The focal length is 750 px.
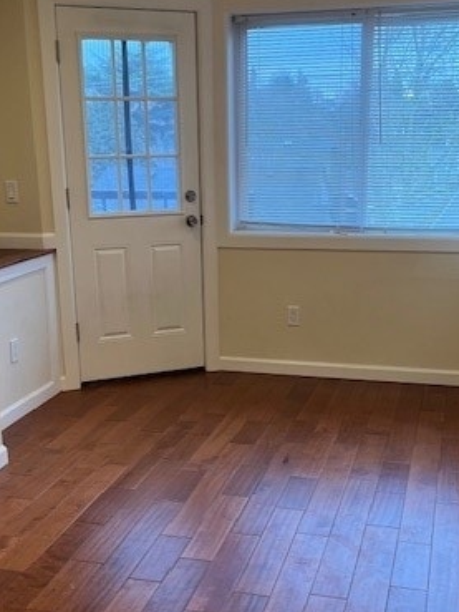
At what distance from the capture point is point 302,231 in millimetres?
4370

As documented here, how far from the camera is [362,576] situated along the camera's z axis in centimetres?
241

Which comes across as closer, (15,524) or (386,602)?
(386,602)

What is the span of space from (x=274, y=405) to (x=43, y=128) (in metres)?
1.90

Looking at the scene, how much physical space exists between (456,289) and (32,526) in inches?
101

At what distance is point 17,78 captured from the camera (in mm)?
3920

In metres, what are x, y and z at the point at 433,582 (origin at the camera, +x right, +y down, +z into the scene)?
(0.65, 0.89, 2.37)

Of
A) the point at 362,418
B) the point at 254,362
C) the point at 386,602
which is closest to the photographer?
the point at 386,602

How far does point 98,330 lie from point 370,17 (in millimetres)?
2268

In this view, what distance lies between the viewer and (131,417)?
12.7 feet

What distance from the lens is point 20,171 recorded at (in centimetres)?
403

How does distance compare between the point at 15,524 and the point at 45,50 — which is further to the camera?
the point at 45,50

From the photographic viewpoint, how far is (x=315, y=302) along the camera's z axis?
4389 mm

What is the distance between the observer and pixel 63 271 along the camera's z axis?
4140 mm

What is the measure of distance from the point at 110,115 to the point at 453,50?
6.07ft

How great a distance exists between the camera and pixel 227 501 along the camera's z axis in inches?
116

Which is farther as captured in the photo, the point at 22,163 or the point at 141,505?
the point at 22,163

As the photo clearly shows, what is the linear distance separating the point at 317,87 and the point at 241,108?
45cm

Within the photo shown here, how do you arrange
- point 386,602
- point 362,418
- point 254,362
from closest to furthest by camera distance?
point 386,602, point 362,418, point 254,362

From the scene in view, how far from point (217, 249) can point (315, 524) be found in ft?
6.88

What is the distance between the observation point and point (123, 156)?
13.8 feet

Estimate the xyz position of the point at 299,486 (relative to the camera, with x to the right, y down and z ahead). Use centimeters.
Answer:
(29, 74, 305)

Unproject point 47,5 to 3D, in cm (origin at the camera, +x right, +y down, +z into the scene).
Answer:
(-93, -152, 388)
